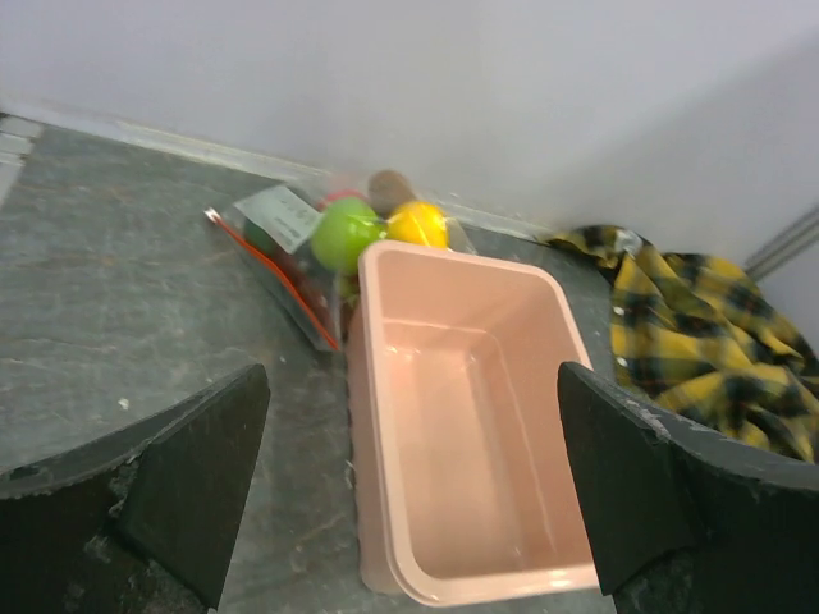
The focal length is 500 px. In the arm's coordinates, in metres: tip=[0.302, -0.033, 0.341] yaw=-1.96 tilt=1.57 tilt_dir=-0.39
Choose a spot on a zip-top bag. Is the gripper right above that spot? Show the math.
Zip-top bag: at (297, 256)
Spot straight below the gripper: (249, 582)
Error right in the image ≈ -0.019 m (measured parallel to the ground, though from here the point appears right of the landing spot)
Error up in the image ≈ 0.269 m
Image right, in the arm's axes = (cos(yaw), sin(yaw)) = (cos(-1.96), sin(-1.96)) = (-0.379, -0.925)
Image up, in the arm's axes = (-sin(yaw), cos(yaw)) = (0.925, -0.379)
Move = error right * image right + error up * image up = -0.019 * (-0.379, -0.925) + 0.269 * (0.925, -0.379) = (0.256, -0.084) m
New position = tip + move = (0.302, -0.033) + (0.256, -0.084) = (0.558, -0.117) m
Length of the move = sqrt(0.256^2 + (-0.084)^2) = 0.269 m
Lined up (within 0.02 m)? 0.269 >= 0.02, so no
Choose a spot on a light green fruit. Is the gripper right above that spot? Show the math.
Light green fruit: at (347, 233)
Spot straight below the gripper: (249, 582)
Error right in the image ≈ 0.019 m
Error up in the image ≈ 0.276 m
Image right, in the arm's axes = (cos(yaw), sin(yaw)) = (cos(-1.96), sin(-1.96)) = (-0.379, -0.925)
Image up, in the arm's axes = (-sin(yaw), cos(yaw)) = (0.925, -0.379)
Move = error right * image right + error up * image up = 0.019 * (-0.379, -0.925) + 0.276 * (0.925, -0.379) = (0.248, -0.122) m
New position = tip + move = (0.302, -0.033) + (0.248, -0.122) = (0.550, -0.155) m
Length of the move = sqrt(0.248^2 + (-0.122)^2) = 0.276 m
Lined up (within 0.02 m)? 0.276 >= 0.02, so no
